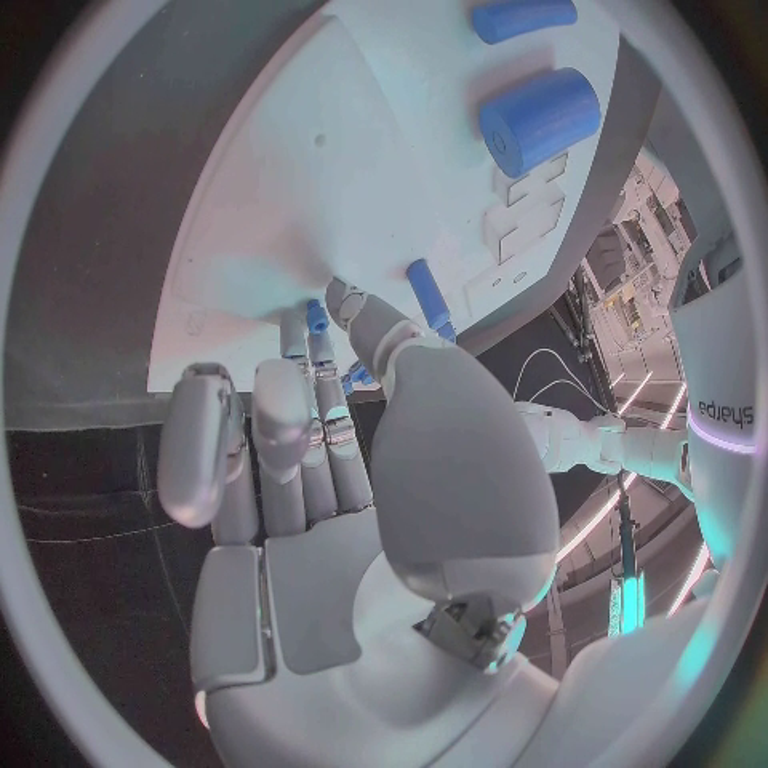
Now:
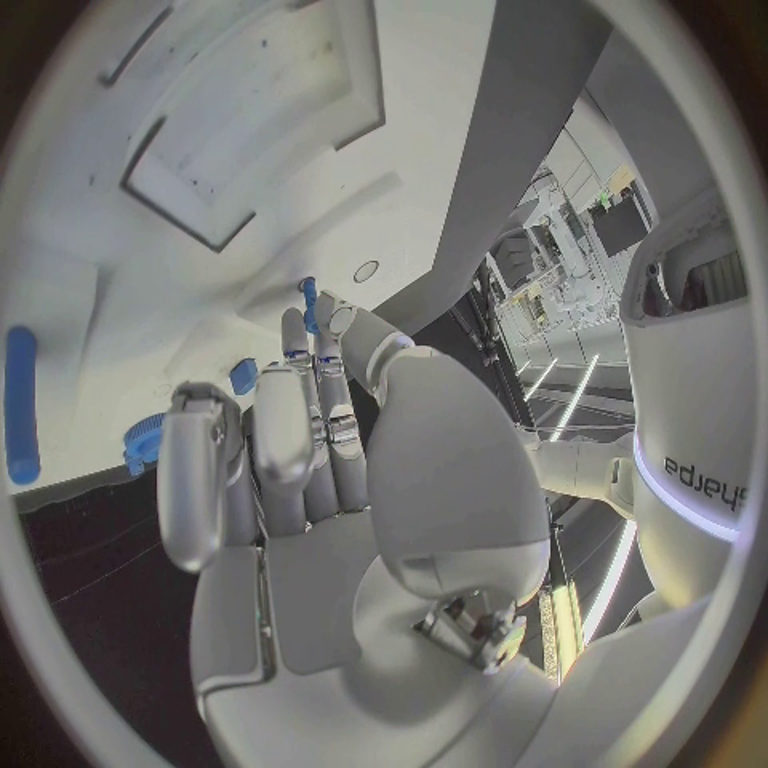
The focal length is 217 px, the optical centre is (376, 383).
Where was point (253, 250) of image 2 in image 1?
[489, 263]
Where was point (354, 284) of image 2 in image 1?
[510, 284]
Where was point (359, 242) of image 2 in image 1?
[521, 262]
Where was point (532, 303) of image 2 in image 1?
[626, 306]
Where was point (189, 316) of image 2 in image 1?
[451, 288]
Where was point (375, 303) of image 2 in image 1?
[511, 297]
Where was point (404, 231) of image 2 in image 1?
[539, 255]
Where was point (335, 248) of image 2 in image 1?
[513, 265]
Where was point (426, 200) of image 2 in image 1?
[552, 239]
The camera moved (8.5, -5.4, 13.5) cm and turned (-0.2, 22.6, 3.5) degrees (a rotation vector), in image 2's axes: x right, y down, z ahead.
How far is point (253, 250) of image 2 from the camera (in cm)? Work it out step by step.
Same point in image 1: (489, 263)
Lens distortion: too large to triangulate
Estimated depth ≈ 8.6 cm
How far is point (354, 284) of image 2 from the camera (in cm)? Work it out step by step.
Same point in image 1: (510, 284)
Lens distortion: too large to triangulate
Estimated depth ≈ 17.1 cm
